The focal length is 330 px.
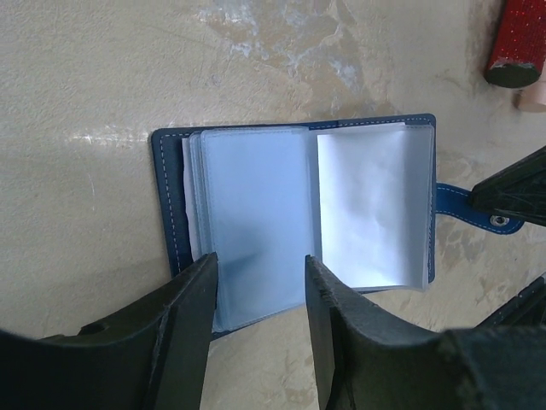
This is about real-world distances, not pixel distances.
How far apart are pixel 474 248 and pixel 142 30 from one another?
31.4 centimetres

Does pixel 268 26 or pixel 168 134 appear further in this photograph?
pixel 268 26

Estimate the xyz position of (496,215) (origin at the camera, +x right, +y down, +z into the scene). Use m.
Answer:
(0.126, 0.005, 0.190)

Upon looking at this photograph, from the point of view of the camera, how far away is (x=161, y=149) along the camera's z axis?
146mm

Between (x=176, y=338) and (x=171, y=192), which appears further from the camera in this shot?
(x=171, y=192)

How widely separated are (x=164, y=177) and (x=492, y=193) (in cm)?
17.6

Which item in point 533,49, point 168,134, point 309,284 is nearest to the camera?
point 309,284

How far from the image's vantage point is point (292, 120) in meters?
0.18

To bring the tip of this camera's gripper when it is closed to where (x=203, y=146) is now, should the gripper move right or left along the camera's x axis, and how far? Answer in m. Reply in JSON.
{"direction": "left", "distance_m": 0.025}

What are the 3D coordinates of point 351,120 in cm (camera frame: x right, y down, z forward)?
(4.5, -5.3, 20.3)

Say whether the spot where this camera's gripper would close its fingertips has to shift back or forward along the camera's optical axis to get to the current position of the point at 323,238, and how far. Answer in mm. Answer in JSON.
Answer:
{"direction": "forward", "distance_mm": 40}

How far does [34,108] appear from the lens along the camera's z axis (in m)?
0.12

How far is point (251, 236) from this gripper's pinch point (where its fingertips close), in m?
0.02

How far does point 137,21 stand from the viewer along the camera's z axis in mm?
137

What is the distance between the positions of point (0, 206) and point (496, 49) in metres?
0.35

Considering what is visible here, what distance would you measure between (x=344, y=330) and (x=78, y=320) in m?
0.12

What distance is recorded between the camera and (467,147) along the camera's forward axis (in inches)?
11.21

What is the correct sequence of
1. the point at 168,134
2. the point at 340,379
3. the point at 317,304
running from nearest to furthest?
the point at 340,379 → the point at 317,304 → the point at 168,134

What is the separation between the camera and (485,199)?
7.44 inches

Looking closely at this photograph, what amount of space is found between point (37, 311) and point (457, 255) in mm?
301

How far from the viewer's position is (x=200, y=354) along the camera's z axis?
111 millimetres

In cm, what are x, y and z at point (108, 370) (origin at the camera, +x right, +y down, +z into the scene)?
(-2.6, 2.5, 5.1)

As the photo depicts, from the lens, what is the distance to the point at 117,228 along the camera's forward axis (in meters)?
0.14

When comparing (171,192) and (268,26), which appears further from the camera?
(268,26)

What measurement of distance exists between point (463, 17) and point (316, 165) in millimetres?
200

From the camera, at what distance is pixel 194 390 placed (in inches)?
4.14

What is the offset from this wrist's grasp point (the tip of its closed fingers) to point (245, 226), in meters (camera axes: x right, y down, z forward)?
(-0.008, -0.015, 0.013)
